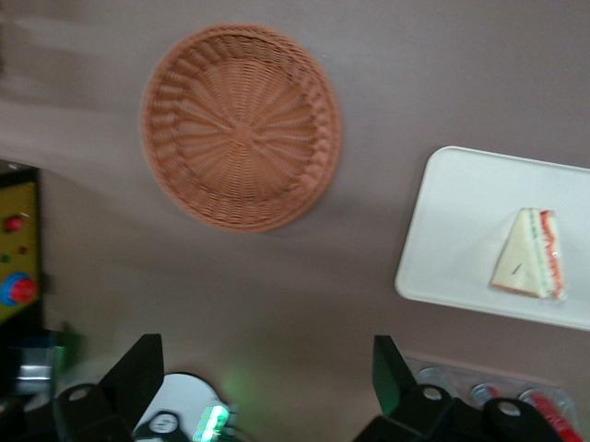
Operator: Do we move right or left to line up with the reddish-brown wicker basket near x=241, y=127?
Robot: Left
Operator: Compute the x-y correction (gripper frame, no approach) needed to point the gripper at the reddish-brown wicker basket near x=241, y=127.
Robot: 0.071 metres left, 0.137 metres up
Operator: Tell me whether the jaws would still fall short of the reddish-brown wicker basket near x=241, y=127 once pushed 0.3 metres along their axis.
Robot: Yes
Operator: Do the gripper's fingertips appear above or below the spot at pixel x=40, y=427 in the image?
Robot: Above
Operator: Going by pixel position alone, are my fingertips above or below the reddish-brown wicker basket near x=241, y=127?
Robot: Below
